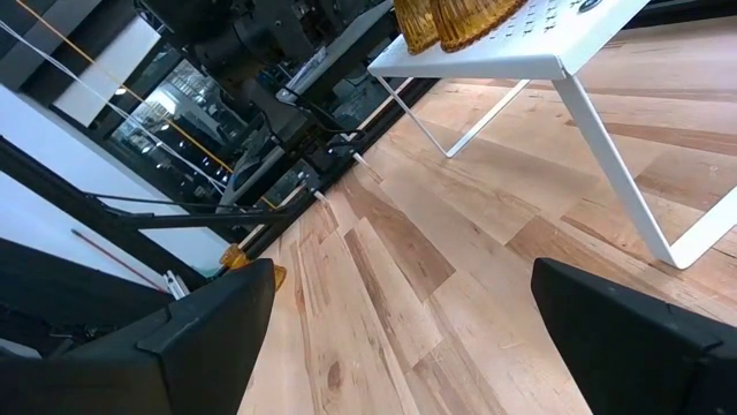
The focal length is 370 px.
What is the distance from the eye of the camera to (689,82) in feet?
0.985

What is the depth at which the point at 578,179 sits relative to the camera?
0.312m

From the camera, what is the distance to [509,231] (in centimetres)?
32.8

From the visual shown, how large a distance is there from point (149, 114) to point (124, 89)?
0.258 m

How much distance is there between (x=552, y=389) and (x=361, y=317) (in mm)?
212

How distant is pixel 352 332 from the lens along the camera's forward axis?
383 mm

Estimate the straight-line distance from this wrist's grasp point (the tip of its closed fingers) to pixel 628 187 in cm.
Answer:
14.1

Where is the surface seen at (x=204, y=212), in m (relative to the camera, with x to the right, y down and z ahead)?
(-0.345, 0.009, 0.759)

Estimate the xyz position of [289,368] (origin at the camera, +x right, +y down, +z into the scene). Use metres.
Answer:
(-0.095, 0.180, 0.421)

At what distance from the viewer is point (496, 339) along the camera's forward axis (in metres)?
0.263

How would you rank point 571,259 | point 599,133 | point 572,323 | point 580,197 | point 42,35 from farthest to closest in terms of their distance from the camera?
point 42,35
point 580,197
point 571,259
point 599,133
point 572,323

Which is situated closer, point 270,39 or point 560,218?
point 560,218

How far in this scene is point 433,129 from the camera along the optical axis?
0.593 meters

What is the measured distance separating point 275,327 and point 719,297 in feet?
1.520

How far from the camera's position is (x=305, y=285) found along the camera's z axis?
21.18 inches

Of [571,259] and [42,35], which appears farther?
[42,35]

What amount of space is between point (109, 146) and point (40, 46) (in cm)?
84.0

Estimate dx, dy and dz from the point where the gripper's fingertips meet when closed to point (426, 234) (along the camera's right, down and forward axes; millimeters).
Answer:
(47, 10, 303)

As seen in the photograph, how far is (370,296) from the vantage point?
40.5 centimetres

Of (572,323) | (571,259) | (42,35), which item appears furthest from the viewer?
(42,35)

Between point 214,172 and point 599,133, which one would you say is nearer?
point 599,133

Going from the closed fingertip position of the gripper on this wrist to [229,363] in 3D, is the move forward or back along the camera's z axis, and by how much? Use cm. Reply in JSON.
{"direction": "back", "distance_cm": 3.0}

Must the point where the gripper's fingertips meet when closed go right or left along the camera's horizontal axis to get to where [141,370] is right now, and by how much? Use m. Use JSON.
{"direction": "left", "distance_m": 0.044}

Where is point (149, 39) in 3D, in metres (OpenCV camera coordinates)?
(-1.835, -1.375, 3.025)

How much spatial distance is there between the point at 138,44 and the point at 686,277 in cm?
375.8

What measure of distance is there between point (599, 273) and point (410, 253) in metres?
0.198

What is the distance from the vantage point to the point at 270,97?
0.671m
